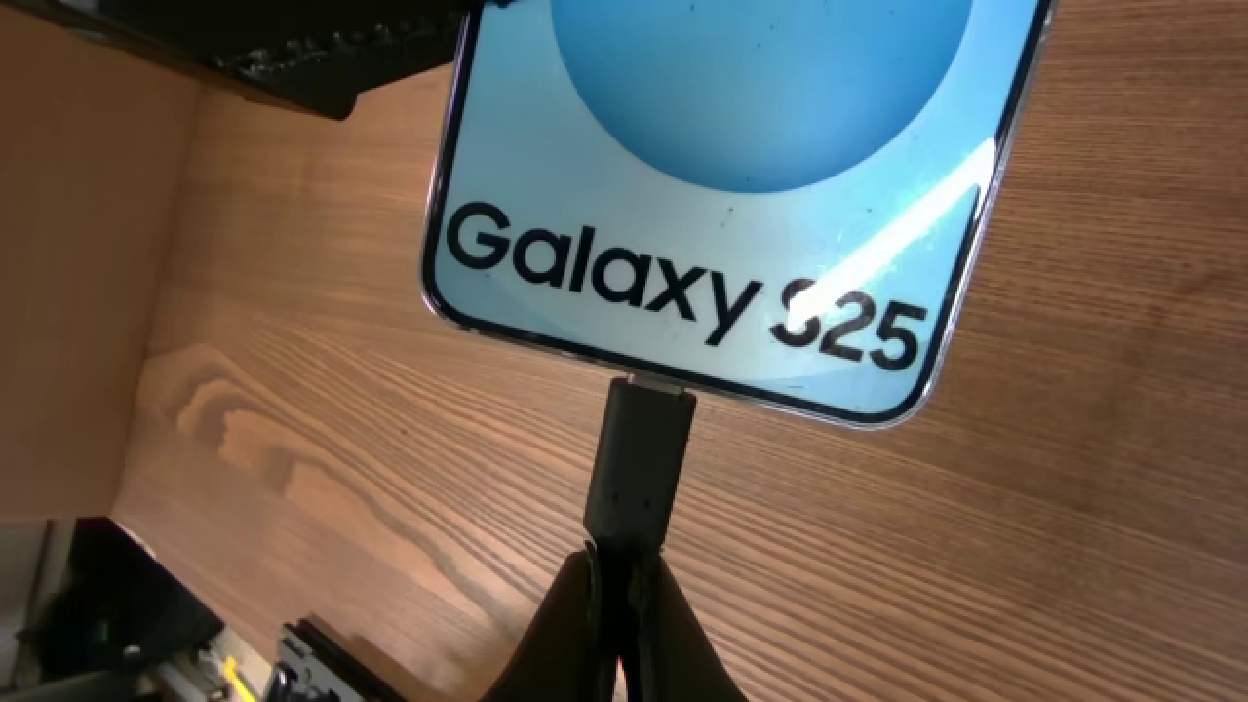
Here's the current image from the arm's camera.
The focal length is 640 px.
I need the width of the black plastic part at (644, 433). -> Roughly 12mm
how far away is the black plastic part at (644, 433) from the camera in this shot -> Roughly 87mm
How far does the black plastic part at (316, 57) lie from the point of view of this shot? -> Roughly 91mm
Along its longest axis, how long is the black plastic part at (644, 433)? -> Roughly 23mm
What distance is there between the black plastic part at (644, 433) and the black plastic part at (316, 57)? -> Roughly 72mm
